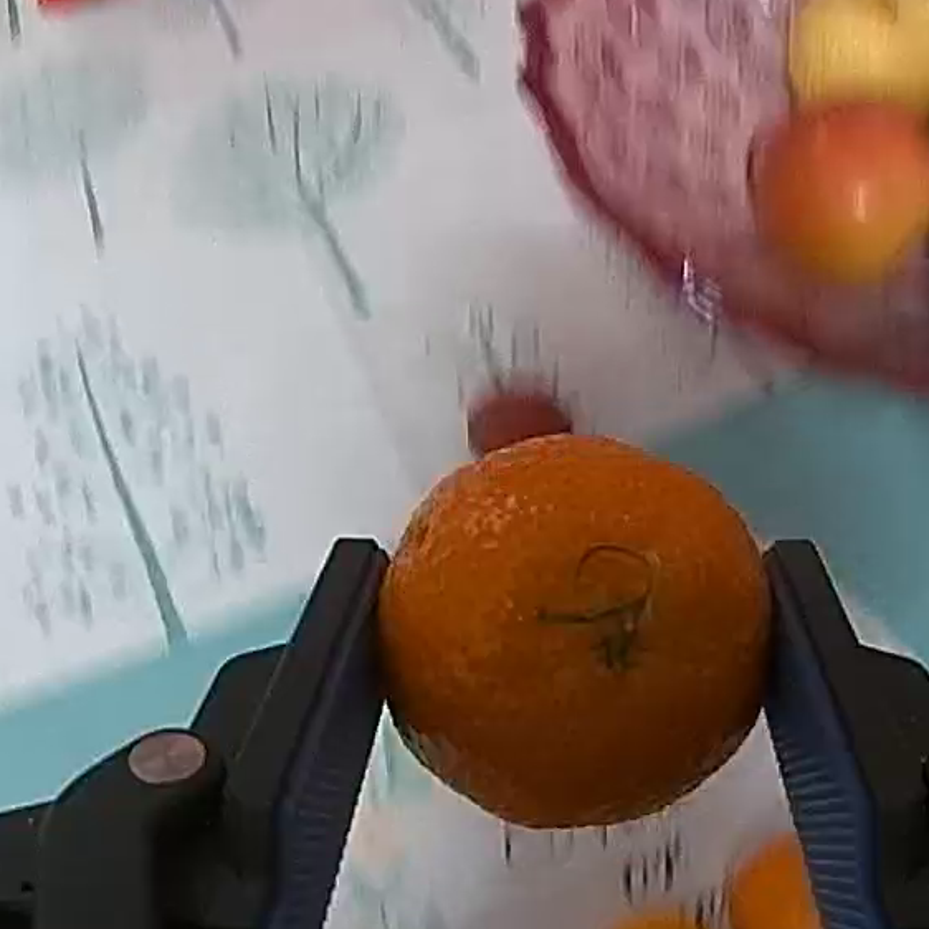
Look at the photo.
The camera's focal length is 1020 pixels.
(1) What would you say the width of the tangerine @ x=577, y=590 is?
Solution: 4.0 centimetres
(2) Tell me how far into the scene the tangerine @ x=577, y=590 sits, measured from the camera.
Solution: 9.6 centimetres
